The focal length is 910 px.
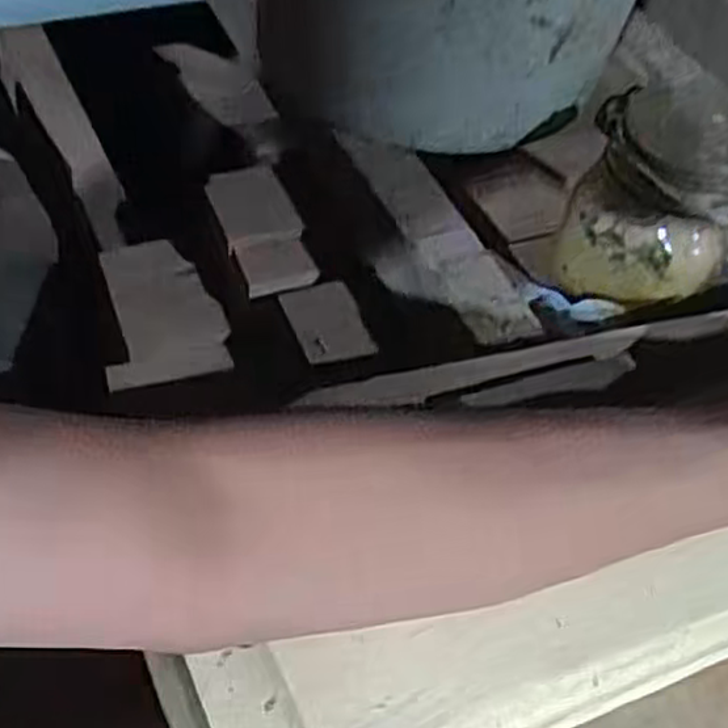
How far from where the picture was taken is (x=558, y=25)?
1.834 feet

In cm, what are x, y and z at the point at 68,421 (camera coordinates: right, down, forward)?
(-8.4, 1.6, 25.3)

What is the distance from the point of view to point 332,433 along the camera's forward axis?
0.918 ft

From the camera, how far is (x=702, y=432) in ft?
1.084

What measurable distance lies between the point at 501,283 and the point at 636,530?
10.41 inches

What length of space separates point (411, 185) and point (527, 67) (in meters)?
0.099

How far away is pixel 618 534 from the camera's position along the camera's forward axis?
0.317 m

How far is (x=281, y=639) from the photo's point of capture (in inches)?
11.81

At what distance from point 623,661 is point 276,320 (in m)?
0.402

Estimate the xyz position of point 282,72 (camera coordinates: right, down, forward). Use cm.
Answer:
(-7.7, -26.5, 85.7)

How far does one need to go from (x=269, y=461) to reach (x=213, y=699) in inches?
4.04

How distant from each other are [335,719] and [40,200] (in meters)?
0.607

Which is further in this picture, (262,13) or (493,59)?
(262,13)

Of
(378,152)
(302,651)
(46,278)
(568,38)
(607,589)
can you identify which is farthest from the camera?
(46,278)

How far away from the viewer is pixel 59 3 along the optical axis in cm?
94.6

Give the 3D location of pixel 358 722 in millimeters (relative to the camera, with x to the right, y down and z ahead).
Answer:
(-2, 119, 294)

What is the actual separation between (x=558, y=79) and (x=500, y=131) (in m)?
0.048

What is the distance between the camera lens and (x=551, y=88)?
0.599 meters

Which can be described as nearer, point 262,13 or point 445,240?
point 445,240

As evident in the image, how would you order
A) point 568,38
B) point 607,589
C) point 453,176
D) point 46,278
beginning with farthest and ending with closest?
point 46,278 > point 453,176 > point 568,38 > point 607,589

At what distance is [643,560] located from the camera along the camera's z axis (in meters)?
0.336

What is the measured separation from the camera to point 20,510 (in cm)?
22.0

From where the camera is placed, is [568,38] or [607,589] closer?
[607,589]
